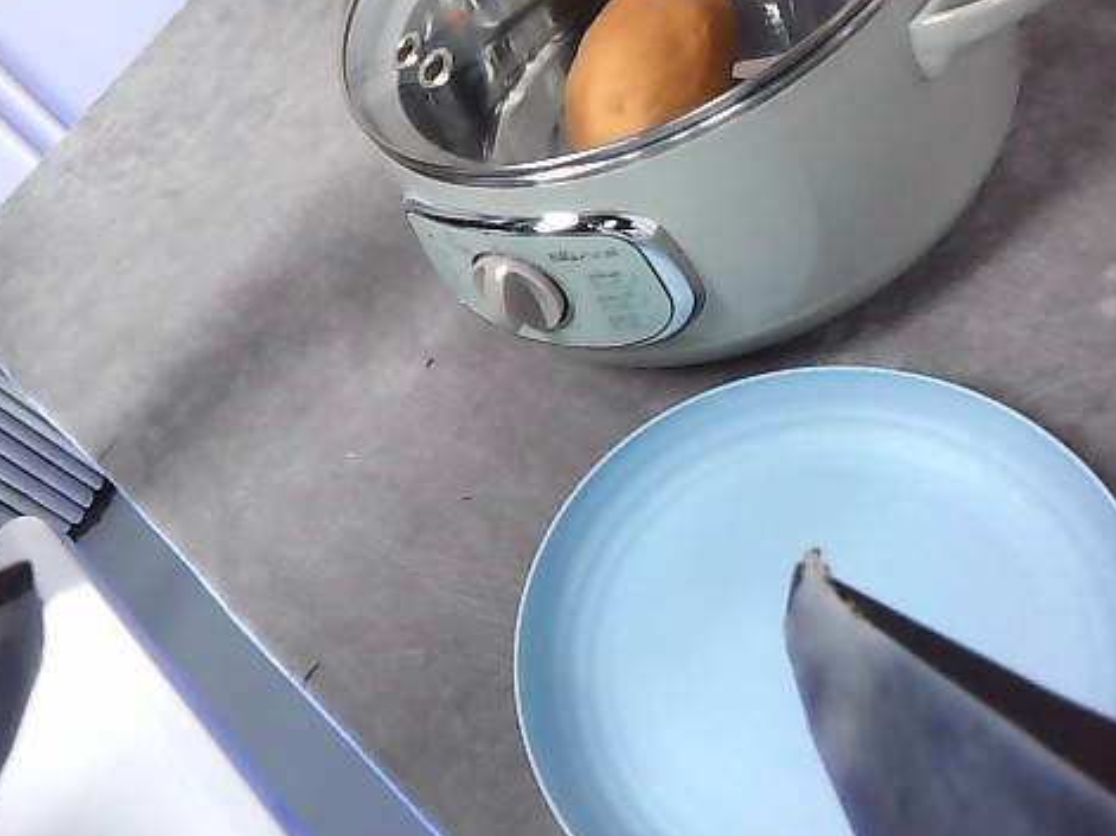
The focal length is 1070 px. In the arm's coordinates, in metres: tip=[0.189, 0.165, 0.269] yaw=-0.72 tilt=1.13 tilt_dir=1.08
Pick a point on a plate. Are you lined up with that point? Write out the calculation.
Plate: pixel (685, 626)
Going straight down, the gripper lands: below the picture
Error right in the picture ~ -0.012 m
Error up in the picture ~ 0.116 m
Picture right, in the arm's axes = (cos(yaw), sin(yaw)) = (cos(-0.72), sin(-0.72)) = (0.752, -0.659)
Picture up, in the arm's axes = (-sin(yaw), cos(yaw)) = (0.659, 0.752)
Move = error right * picture right + error up * picture up = -0.012 * (0.752, -0.659) + 0.116 * (0.659, 0.752) = (0.067, 0.095) m
New position = tip + move = (0.189, 0.165) + (0.067, 0.095) = (0.256, 0.260) m
Distance to move = sqrt(0.067**2 + 0.095**2) = 0.116 m
Lined up (within 0.02 m)? 0.116 >= 0.02, so no
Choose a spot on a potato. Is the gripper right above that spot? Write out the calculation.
Potato: pixel (652, 55)
Going straight down, the gripper lands: below the picture
Error right in the picture ~ 0.032 m
Error up in the picture ~ 0.291 m
Picture right, in the arm's axes = (cos(yaw), sin(yaw)) = (cos(-0.72), sin(-0.72)) = (0.752, -0.659)
Picture up, in the arm's axes = (-sin(yaw), cos(yaw)) = (0.659, 0.752)
Move = error right * picture right + error up * picture up = 0.032 * (0.752, -0.659) + 0.291 * (0.659, 0.752) = (0.216, 0.198) m
New position = tip + move = (0.189, 0.165) + (0.216, 0.198) = (0.405, 0.363) m
Distance to move = sqrt(0.216**2 + 0.198**2) = 0.293 m
Lined up (within 0.02 m)? 0.293 >= 0.02, so no
